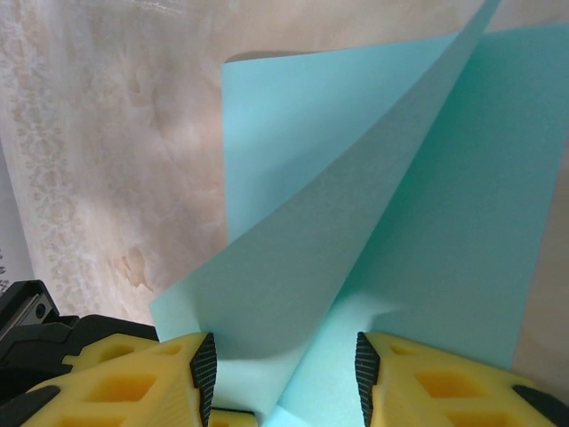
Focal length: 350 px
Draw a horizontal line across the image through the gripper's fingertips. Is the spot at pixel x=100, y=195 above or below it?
Above.

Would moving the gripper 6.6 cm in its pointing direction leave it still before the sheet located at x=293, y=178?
No.

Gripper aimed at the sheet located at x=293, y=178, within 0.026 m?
No.

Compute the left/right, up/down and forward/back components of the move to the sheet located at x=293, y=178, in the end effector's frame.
Right 0.2 cm; up 3.8 cm; forward 3.0 cm.

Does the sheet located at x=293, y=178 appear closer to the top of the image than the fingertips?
Yes.

